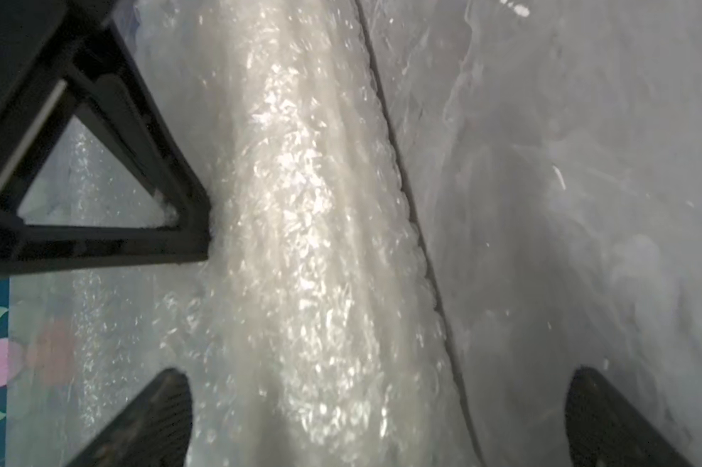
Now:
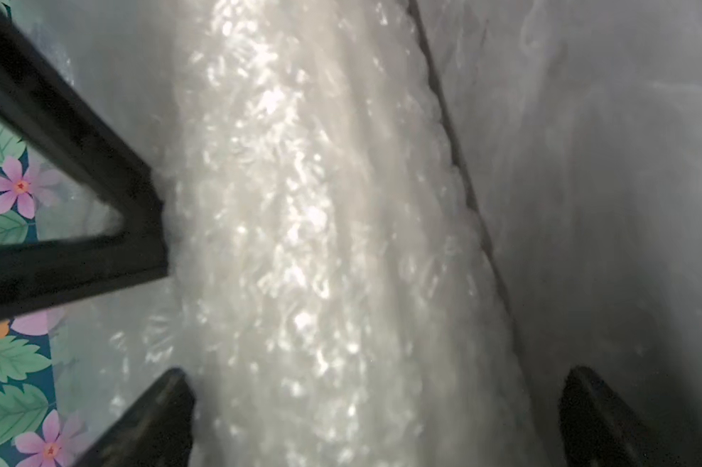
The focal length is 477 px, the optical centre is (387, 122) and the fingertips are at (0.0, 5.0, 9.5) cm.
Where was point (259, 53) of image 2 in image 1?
[295, 108]
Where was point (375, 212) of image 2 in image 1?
[359, 203]
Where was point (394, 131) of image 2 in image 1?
[370, 160]
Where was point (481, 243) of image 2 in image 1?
[419, 241]
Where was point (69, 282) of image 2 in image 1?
[151, 251]
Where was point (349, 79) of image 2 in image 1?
[346, 128]
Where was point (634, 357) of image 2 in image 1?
[505, 317]
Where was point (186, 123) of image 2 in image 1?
[242, 148]
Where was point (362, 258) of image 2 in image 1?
[351, 229]
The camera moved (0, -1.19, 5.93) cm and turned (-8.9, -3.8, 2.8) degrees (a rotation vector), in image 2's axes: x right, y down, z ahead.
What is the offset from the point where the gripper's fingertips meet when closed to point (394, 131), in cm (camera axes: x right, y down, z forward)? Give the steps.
Match in image 1: (370, 160)
Lens distortion: small, but non-square pixels can throw off triangulation
Depth ≈ 10.5 cm
Right of the camera = (x - centre x) * depth / focal length = (394 - 387) * 10.5 / 477 = 0.2 cm
Down from the camera = (y - centre y) * depth / focal length = (131 - 122) * 10.5 / 477 = 0.2 cm
From the fingertips = (right, down, depth) - fingertips = (0.2, 0.2, 10.5) - (0.0, 5.0, 9.5) = (0.2, -4.8, 1.0) cm
Between the fingers? no
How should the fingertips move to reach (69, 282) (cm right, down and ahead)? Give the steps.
Match in image 1: (151, 251)
Lens distortion: small
Without the rotation = (151, 251) rotated by (8.9, 3.8, -2.8) degrees = (200, 181)
Parallax in x = 200 - 69 = 131 px
Pixels from centre = 200 - 387 = -187 px
Depth = (focal length * move right - pixels from centre * move ahead) / parallax = (477 * 0 - (-187) * 5.93) / 131 = (0 - (-1108.91)) / 131 = 1108.91 / 131 = 8.5 cm
Right of the camera = (x - centre x) * depth / focal length = (69 - 387) * 8.5 / 477 = -5.7 cm
Down from the camera = (y - centre y) * depth / focal length = (282 - 122) * 8.5 / 477 = 2.9 cm
From the fingertips = (right, down, depth) - fingertips = (-5.7, 2.9, 8.5) - (0.0, 5.0, 9.5) = (-5.7, -2.1, -1.0) cm
Between the fingers? no
